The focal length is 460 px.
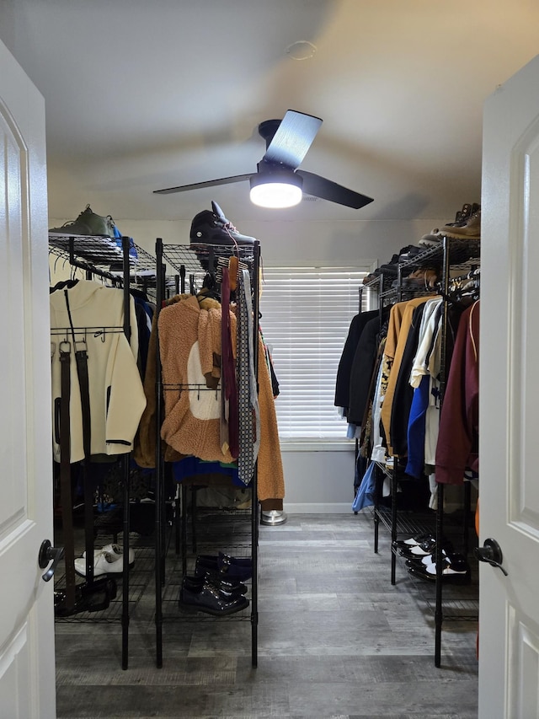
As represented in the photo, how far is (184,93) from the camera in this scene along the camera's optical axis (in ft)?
6.59

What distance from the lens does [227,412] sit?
74.4 inches

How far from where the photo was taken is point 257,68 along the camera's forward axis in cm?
183

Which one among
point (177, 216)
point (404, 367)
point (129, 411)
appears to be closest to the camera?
point (129, 411)

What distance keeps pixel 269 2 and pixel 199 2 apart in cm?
23

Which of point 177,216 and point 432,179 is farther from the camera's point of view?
point 177,216

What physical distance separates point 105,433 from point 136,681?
1038 mm

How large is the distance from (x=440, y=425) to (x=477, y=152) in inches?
63.8

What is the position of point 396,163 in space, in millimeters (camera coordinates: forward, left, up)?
(2750, -763, 1181)

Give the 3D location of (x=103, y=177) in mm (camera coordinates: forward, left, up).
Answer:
(2953, 1075, 1175)

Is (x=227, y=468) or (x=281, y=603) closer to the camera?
(x=227, y=468)

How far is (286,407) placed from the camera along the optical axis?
3908 mm

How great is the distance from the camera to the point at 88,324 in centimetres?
196

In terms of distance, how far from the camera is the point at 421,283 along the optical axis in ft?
9.30

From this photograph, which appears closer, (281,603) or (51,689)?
(51,689)

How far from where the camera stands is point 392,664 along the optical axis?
2010 millimetres

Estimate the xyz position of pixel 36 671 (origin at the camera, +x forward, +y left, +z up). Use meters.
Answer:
(1.07, 0.54, -0.73)

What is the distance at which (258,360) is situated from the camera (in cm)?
211

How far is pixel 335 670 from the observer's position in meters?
1.98

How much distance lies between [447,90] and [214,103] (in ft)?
3.40

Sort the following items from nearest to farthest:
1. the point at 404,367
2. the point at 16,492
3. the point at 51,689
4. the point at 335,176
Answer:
the point at 16,492, the point at 51,689, the point at 404,367, the point at 335,176

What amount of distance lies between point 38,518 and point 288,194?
187 cm

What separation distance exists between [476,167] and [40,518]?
2911 millimetres
